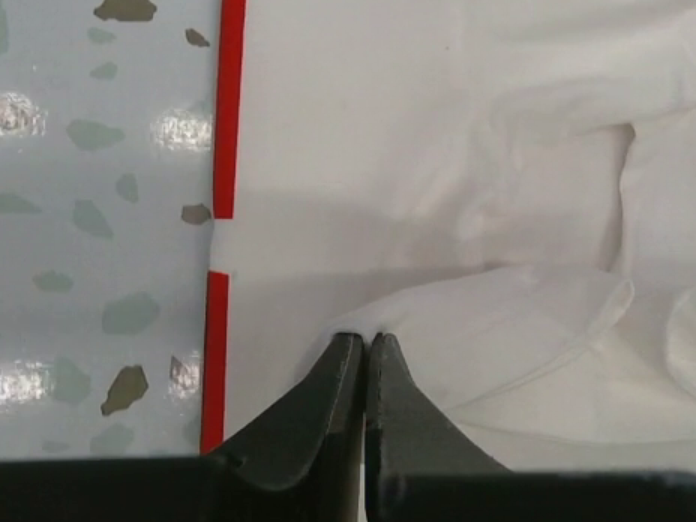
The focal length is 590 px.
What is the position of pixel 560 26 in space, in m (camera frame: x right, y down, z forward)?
(0.096, -0.106, 0.254)

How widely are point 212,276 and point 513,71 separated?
0.506ft

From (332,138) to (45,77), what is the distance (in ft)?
0.326

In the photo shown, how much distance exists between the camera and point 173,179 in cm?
21.5

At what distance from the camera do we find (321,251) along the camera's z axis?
0.770 feet

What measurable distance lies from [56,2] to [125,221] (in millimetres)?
75

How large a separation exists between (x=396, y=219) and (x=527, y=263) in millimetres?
69

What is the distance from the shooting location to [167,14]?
0.680ft

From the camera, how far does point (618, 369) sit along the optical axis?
22.7cm

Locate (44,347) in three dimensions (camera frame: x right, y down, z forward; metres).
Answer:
(-0.104, 0.030, 0.210)

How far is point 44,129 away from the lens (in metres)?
0.201

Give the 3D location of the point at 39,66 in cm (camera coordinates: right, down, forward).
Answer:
(-10.1, -6.4, 19.9)

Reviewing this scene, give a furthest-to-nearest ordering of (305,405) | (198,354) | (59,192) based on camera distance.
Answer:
1. (198,354)
2. (59,192)
3. (305,405)

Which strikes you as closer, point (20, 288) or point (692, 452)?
point (20, 288)

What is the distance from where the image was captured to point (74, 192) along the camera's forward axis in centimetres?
20.7

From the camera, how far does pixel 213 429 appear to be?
231 millimetres

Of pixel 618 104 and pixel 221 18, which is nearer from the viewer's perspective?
pixel 221 18

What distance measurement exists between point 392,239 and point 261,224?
5.4cm

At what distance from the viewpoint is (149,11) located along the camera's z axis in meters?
0.206

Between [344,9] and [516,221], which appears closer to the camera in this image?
[344,9]

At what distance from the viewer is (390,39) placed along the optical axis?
0.232m

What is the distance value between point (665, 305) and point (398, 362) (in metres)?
0.143

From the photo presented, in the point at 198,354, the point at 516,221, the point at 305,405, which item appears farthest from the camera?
the point at 516,221
